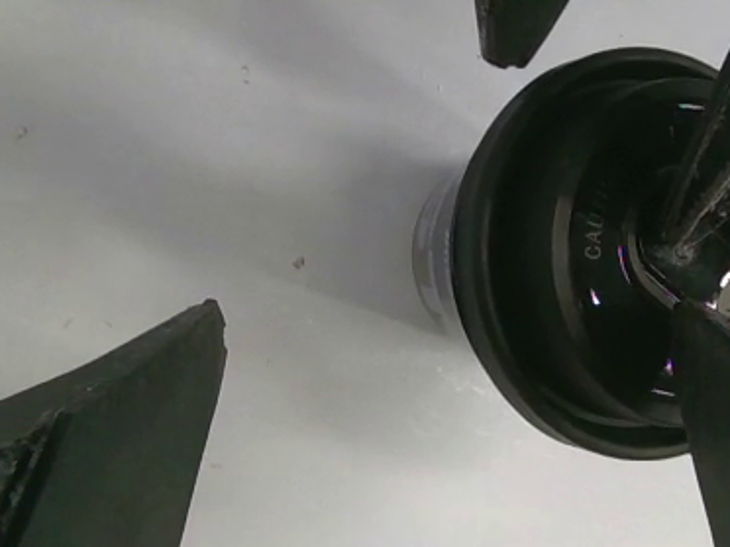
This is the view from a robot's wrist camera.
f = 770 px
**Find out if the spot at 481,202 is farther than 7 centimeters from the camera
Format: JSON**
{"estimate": true}

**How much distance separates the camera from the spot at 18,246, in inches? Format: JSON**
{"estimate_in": 9.0}

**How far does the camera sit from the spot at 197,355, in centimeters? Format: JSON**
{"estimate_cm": 14.0}

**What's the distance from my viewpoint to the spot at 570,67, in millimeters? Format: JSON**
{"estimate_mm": 155}

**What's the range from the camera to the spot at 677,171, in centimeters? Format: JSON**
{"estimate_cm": 14.7}

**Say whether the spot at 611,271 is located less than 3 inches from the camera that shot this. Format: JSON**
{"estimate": false}

